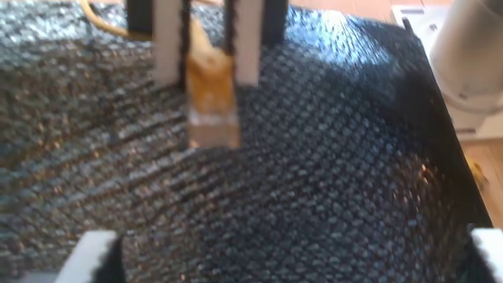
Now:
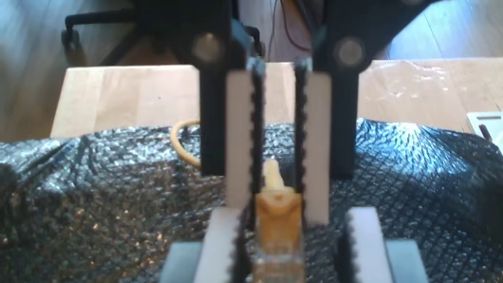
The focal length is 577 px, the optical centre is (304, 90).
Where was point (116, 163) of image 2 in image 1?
[12, 39]
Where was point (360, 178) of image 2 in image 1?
[283, 65]
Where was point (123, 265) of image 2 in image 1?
[26, 147]
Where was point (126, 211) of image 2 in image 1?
[26, 91]
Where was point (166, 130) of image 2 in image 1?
[70, 5]
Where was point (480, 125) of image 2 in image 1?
[403, 19]
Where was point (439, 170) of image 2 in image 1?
[363, 60]
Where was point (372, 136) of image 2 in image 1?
[296, 22]
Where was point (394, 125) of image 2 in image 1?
[319, 13]
